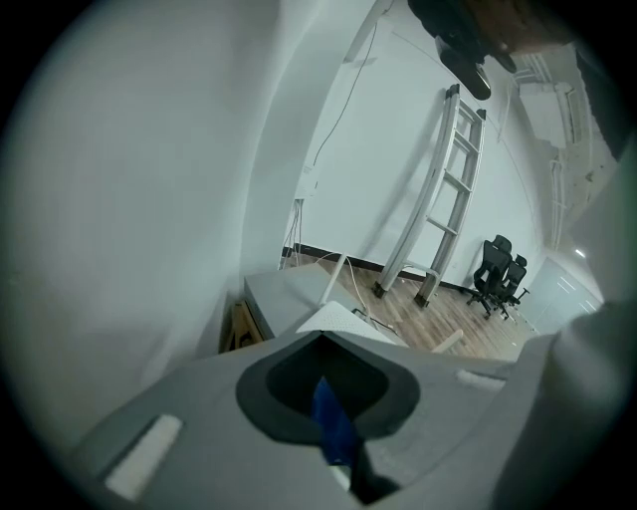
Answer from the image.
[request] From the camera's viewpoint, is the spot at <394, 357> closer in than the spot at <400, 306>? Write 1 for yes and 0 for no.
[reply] 1
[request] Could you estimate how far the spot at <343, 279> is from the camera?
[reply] 1.121 m
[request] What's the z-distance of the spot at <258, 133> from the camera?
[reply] 0.251 m
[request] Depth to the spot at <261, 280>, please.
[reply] 0.307 m
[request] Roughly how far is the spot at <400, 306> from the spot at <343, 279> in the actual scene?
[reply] 0.494 m
